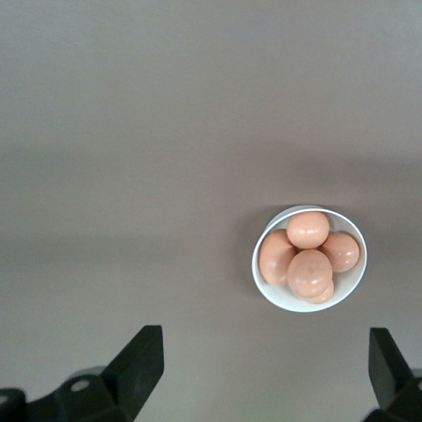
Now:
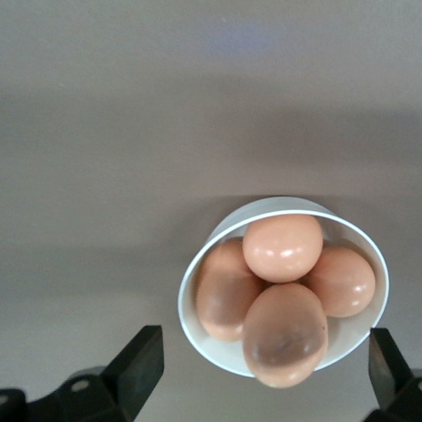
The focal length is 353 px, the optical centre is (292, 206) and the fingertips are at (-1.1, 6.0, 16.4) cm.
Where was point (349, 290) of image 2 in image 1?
[344, 254]
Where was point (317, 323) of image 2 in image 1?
[326, 265]
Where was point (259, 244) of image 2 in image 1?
[295, 227]
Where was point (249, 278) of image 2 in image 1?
[290, 249]
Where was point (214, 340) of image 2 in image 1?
[270, 285]
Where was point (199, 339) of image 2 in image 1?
[261, 285]
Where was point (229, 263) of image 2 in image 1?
[278, 241]
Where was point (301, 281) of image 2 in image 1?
[317, 249]
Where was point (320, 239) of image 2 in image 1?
[328, 226]
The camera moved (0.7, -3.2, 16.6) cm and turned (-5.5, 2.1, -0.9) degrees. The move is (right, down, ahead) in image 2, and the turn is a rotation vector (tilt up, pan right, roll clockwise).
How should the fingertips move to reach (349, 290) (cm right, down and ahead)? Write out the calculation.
In image 1: (344, 254)
Lens distortion: small
With the camera's turn undone = (344, 254) rotated by (5.5, -2.1, 0.9) degrees = (330, 220)
Shift in y = 220 - 290 = -70 px
Pixels from centre = 220 - 206 = 14 px
Depth = (focal length × move down - pixels from centre × move ahead) / shift = (353 × (-3.2) - 14 × 16.6) / (-70) = (-1129.6 - 232.4) / (-70) = -1362 / (-70) = 19.5 cm
Right of the camera = (x - centre x) × depth / focal length = (349 - 292) × 19.5 / 353 = 3.1 cm
Down from the camera = (y - centre y) × depth / focal length = (290 - 206) × 19.5 / 353 = 4.6 cm
Offset = (right, down, depth) - fingertips = (3.1, 4.6, 19.5) - (-1.1, 6.0, 16.4) = (4.2, -1.4, 3.1) cm
Between the fingers? no
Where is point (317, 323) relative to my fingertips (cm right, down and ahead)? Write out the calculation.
In image 1: (326, 265)
Lens distortion: small
With the camera's turn undone = (326, 265) rotated by (5.5, -2.1, 0.9) degrees = (312, 231)
Shift in y = 231 - 323 = -92 px
Pixels from centre = 231 - 206 = 25 px
Depth = (focal length × move down - pixels from centre × move ahead) / shift = (353 × (-3.2) - 25 × 16.6) / (-92) = (-1129.6 - 415) / (-92) = -1544.6 / (-92) = 16.8 cm
Right of the camera = (x - centre x) × depth / focal length = (317 - 292) × 16.8 / 353 = 1.2 cm
Down from the camera = (y - centre y) × depth / focal length = (323 - 206) × 16.8 / 353 = 5.6 cm
Offset = (right, down, depth) - fingertips = (1.2, 5.6, 16.8) - (-1.1, 6.0, 16.4) = (2.3, -0.4, 0.4) cm
Between the fingers? maybe
